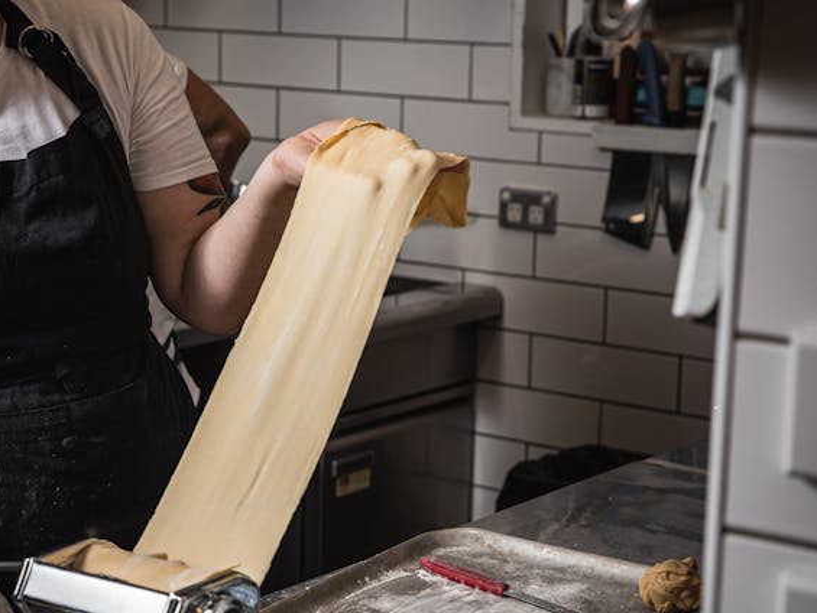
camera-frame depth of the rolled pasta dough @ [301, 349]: 2.58m
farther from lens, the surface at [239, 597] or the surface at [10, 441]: the surface at [10, 441]
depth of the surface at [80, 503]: 2.90m
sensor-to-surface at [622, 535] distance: 3.00m
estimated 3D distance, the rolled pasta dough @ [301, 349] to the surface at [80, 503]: 0.46m
